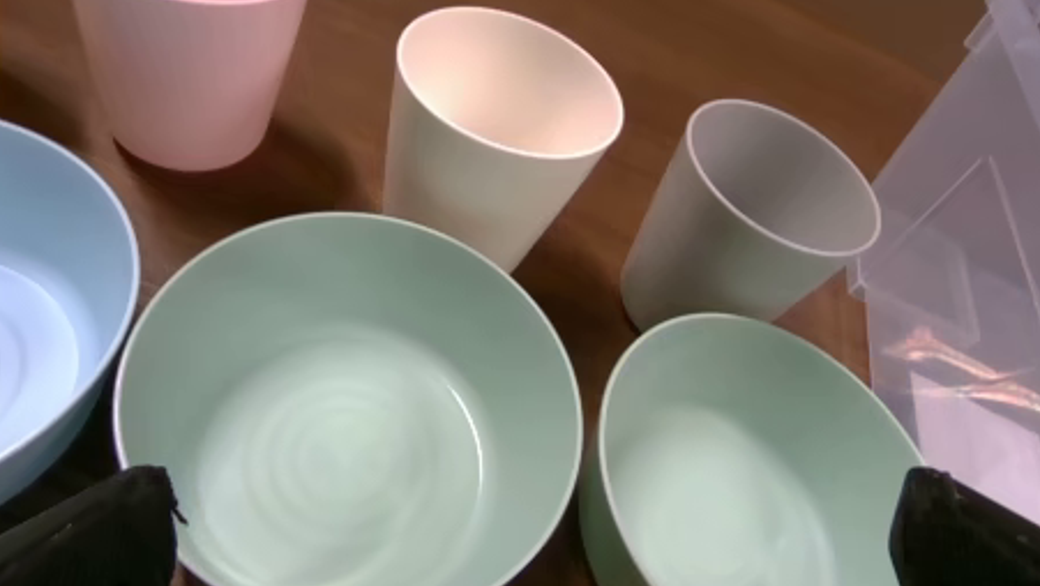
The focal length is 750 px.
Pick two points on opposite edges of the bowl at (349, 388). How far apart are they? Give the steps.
Real size ≈ 11.4 cm
Edges: (188, 518), (537, 307)
Size in pixels = √((537 − 188)² + (518 − 307)²) = 408 px
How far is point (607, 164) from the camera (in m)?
0.370
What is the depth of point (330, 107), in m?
0.331
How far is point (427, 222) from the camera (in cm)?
25.3
